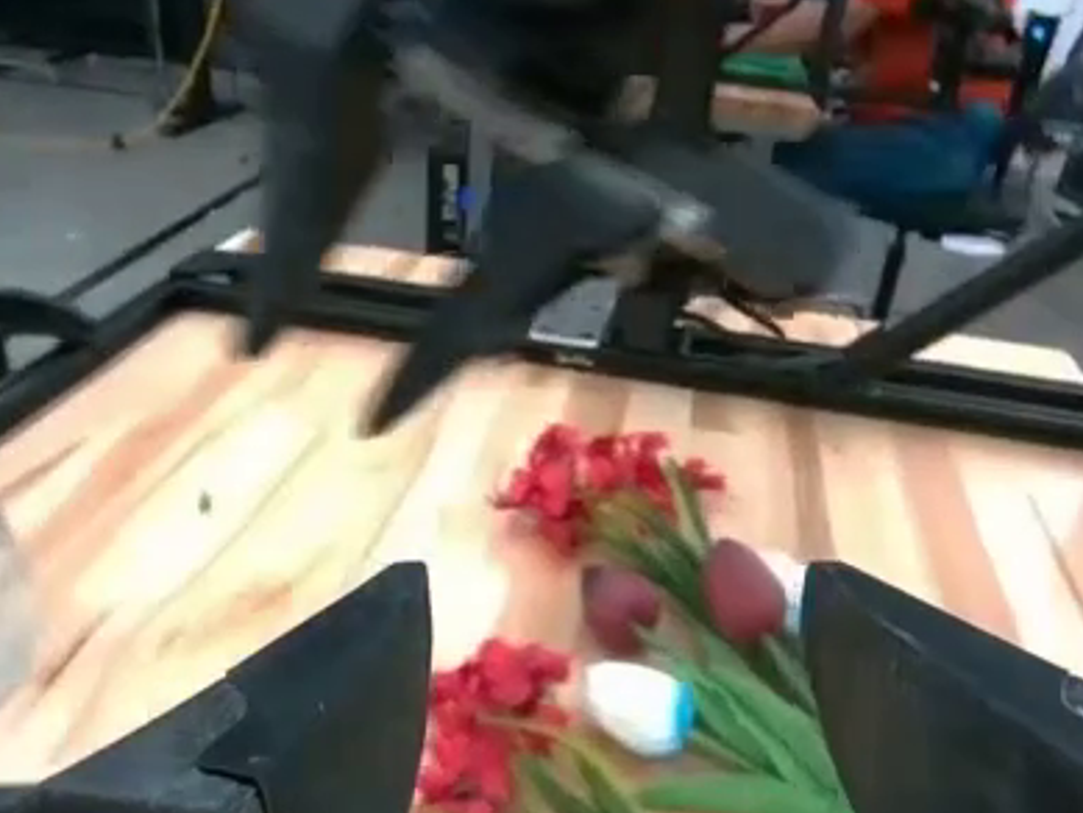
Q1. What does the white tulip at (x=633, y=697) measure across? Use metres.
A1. That'd be about 0.031m.

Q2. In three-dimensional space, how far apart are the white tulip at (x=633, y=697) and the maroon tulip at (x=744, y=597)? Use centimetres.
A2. I'd say 7.5cm.

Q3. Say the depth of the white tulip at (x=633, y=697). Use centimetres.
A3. The depth is 36.2cm.

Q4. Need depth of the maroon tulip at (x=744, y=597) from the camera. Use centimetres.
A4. Its depth is about 40.1cm.

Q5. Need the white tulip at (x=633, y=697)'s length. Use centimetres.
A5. 4.6cm.

